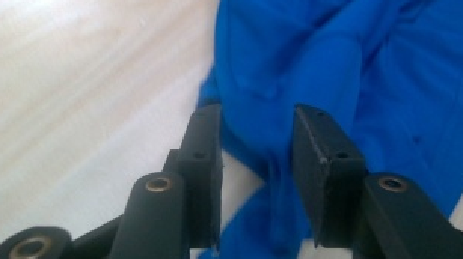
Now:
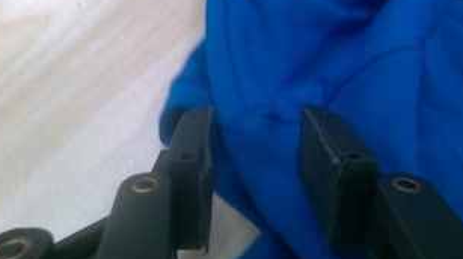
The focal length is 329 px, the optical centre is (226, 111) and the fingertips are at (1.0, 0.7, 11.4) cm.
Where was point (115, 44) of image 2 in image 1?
[167, 51]
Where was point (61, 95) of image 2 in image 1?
[128, 85]
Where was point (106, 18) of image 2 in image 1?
[159, 33]
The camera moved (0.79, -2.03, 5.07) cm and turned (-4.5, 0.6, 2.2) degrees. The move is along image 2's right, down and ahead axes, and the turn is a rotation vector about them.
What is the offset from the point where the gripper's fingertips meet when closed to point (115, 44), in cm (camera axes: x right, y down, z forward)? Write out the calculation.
In image 1: (167, 51)
Lens distortion: small
With the camera's turn undone = (167, 51) rotated by (4.5, -0.6, -2.2) degrees = (160, 26)
Disparity in x = 160 - 115 = 45 px
Pixels from centre = 160 - 226 = -66 px
Depth = (focal length * move right - pixels from centre * move ahead) / disparity = (329 * 0.79 - (-66) * 5.07) / 45 = (259.91 - (-334.62)) / 45 = 594.53 / 45 = 13.2 cm
Right of the camera = (x - centre x) * depth / focal length = (115 - 226) * 13.2 / 329 = -4.5 cm
Down from the camera = (y - centre y) * depth / focal length = (44 - 111) * 13.2 / 329 = -2.7 cm
From the fingertips = (right, down, depth) - fingertips = (-4.5, -2.7, 13.2) - (1.0, 0.7, 11.4) = (-5.5, -3.4, 1.8) cm
Between the fingers? no
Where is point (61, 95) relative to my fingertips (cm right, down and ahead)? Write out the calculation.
In image 1: (128, 85)
Lens distortion: small
With the camera's turn undone = (128, 85) rotated by (4.5, -0.6, -2.2) degrees = (122, 63)
Disparity in x = 122 - 61 = 61 px
Pixels from centre = 122 - 226 = -104 px
Depth = (focal length * move right - pixels from centre * move ahead) / disparity = (329 * 0.79 - (-104) * 5.07) / 61 = (259.91 - (-527.28)) / 61 = 787.19 / 61 = 12.9 cm
Right of the camera = (x - centre x) * depth / focal length = (61 - 226) * 12.9 / 329 = -6.5 cm
Down from the camera = (y - centre y) * depth / focal length = (95 - 111) * 12.9 / 329 = -0.6 cm
From the fingertips = (right, down, depth) - fingertips = (-6.5, -0.6, 12.9) - (1.0, 0.7, 11.4) = (-7.5, -1.3, 1.5) cm
Between the fingers? no
